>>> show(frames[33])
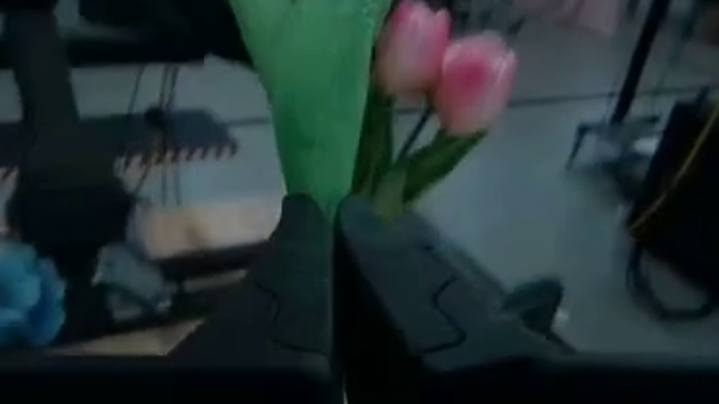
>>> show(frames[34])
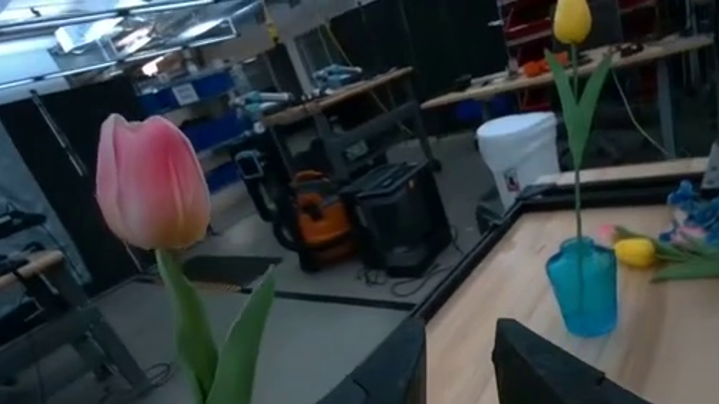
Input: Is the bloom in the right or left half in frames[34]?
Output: left
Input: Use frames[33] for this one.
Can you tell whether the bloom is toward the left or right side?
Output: right
